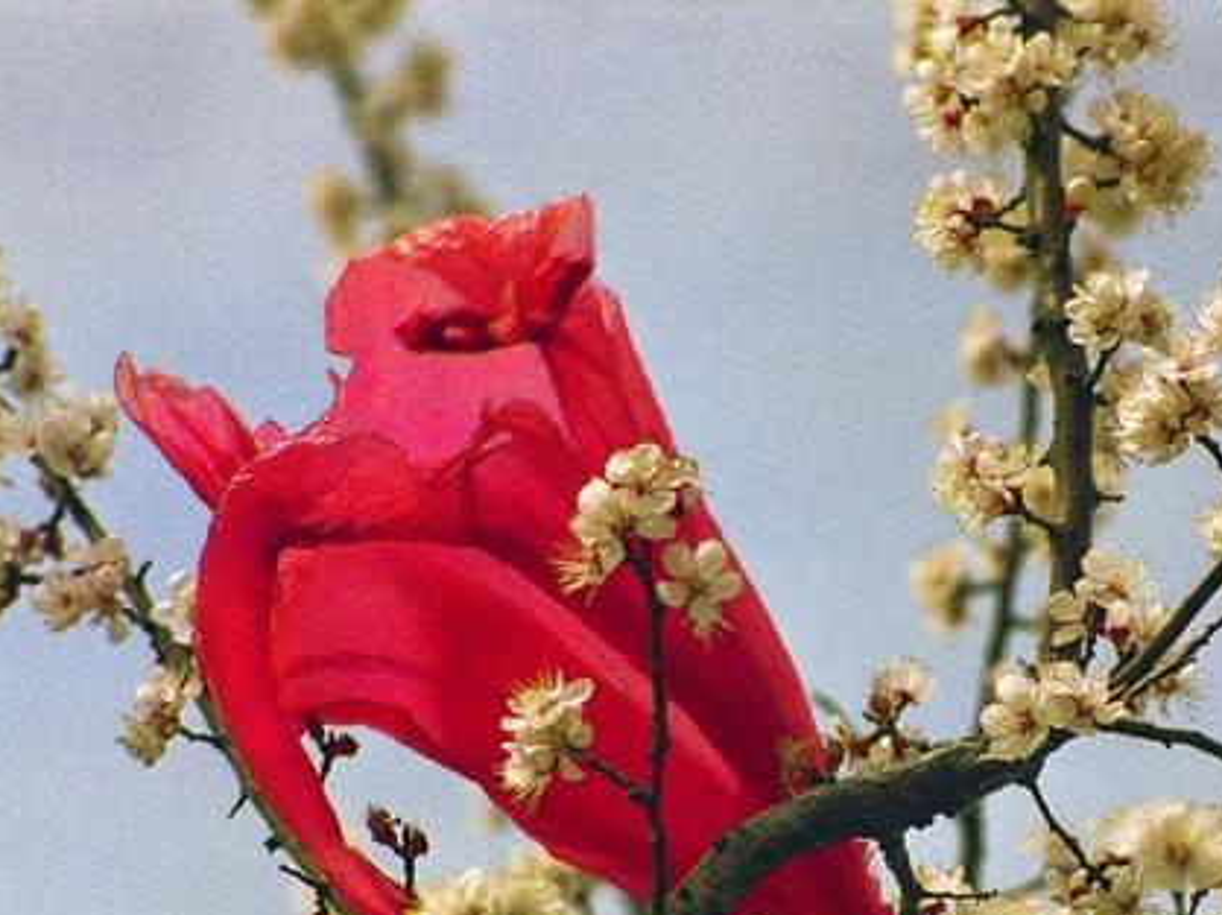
I need the length of the white blossom near (545, 735). Report lengths in cm. Tell me briefly.
About 3.3 cm, I think.

In this image, is the white blossom near (545, 735) narrower than 6 cm? Answer yes or no.
yes

Estimate, in the real 3D scene, the distance from the crumpled red cloth near (469, 574) to the blossom stem near (656, 738). Report lengths in cm. Tell me briefly.
Looks like 10.8 cm.

